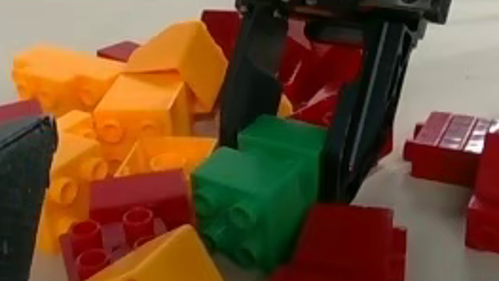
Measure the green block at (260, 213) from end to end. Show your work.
Actual size ≈ 3.5 cm
Edges: (194, 195), (300, 224)
Apparent size = √((300 - 194)² + (224 - 195)²) = 110 px
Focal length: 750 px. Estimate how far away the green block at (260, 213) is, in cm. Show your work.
Depth = focal length · actual size / apparent size = 750 · 3.5 / 110 = 23.9 cm
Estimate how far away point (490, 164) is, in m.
0.255
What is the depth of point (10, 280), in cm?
8.5
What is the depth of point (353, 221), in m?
0.228
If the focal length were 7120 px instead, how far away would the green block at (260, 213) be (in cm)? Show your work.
Depth = focal length · actual size / apparent size = 7120 · 3.5 / 110 = 226.5 cm
